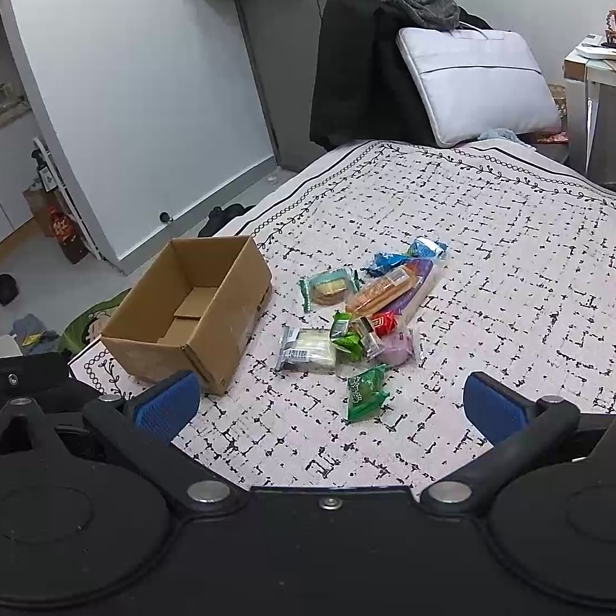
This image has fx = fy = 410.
Input: I'm curious how wide the green packet is. Give it in centimetres.
Output: 4.0
Input: Depth reading at the green packet? Give it in centimetres.
Output: 40.1
